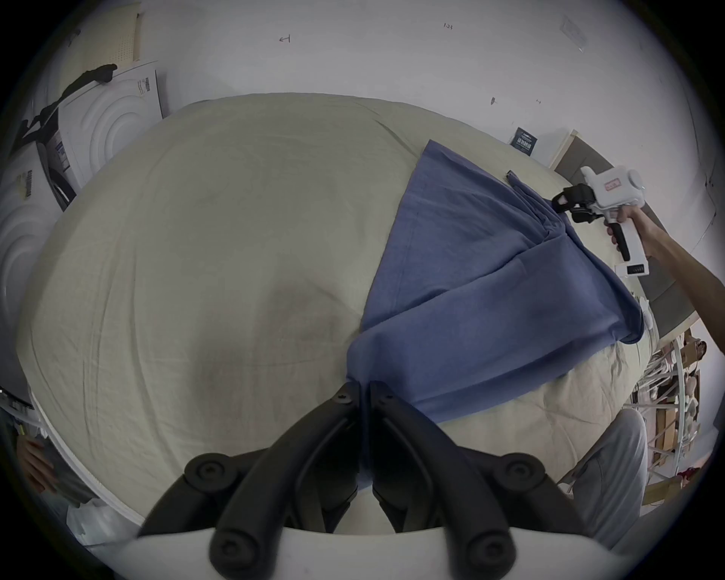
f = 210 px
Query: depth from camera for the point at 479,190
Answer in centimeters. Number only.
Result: 26.1
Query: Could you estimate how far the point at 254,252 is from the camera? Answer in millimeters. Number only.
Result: 152
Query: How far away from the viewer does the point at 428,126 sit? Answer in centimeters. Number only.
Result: 44.9
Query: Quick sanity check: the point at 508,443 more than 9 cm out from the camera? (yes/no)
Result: yes
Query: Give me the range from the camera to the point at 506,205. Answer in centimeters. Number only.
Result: 24.8
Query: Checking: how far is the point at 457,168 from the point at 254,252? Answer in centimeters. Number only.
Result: 30.6
